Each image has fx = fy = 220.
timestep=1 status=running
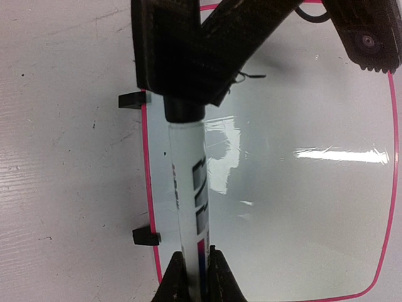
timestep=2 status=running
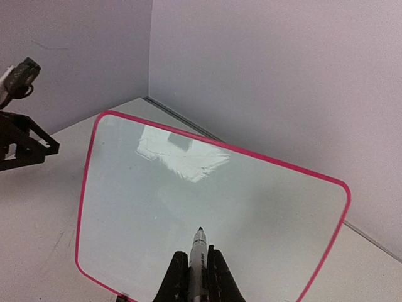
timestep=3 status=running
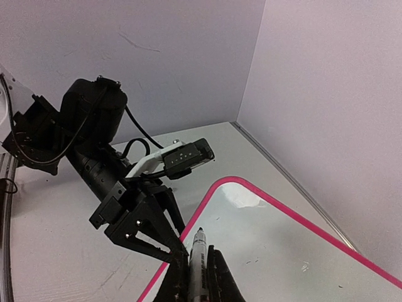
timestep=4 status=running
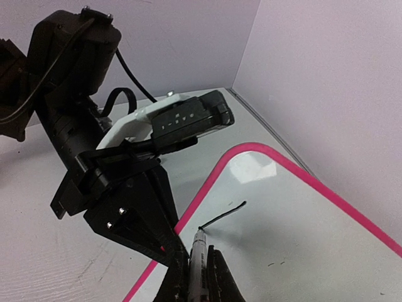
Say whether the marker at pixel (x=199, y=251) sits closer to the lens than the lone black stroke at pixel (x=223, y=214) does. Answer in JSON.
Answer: {"estimate": true}
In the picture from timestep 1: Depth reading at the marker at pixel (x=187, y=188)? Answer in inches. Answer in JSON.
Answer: {"estimate_in": 2.3}
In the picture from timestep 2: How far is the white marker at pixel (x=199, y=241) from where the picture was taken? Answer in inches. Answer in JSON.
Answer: {"estimate_in": 3.9}
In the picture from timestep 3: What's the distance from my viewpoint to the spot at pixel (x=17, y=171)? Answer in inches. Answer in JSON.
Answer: {"estimate_in": 17.7}
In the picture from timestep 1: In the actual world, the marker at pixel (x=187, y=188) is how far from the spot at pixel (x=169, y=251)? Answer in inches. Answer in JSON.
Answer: {"estimate_in": 8.1}
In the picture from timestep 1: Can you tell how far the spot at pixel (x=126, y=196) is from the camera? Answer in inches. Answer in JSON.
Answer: {"estimate_in": 9.7}
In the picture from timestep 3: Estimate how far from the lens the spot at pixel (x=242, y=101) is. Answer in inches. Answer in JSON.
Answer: {"estimate_in": 29.9}
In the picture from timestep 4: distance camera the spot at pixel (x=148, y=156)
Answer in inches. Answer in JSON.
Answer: {"estimate_in": 7.5}
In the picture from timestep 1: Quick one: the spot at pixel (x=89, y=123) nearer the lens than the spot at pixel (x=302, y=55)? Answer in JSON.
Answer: {"estimate": false}
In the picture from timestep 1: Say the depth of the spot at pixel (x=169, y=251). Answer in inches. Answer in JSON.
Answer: {"estimate_in": 9.1}
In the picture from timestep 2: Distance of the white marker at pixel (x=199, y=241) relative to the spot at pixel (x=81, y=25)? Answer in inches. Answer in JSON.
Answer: {"estimate_in": 27.0}
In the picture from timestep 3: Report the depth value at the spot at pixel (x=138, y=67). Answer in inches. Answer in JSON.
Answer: {"estimate_in": 20.1}
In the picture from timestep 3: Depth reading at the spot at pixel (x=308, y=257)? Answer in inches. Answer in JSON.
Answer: {"estimate_in": 5.9}
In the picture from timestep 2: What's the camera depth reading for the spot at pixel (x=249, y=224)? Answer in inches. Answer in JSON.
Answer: {"estimate_in": 9.4}
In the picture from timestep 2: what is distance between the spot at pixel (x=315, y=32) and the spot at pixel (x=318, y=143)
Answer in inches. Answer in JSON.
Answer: {"estimate_in": 10.7}
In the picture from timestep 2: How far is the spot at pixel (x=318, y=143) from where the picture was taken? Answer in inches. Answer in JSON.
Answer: {"estimate_in": 19.2}
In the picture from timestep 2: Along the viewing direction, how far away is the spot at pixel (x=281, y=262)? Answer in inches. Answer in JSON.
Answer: {"estimate_in": 9.1}
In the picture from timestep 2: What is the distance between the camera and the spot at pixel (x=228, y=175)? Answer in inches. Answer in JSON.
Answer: {"estimate_in": 9.6}
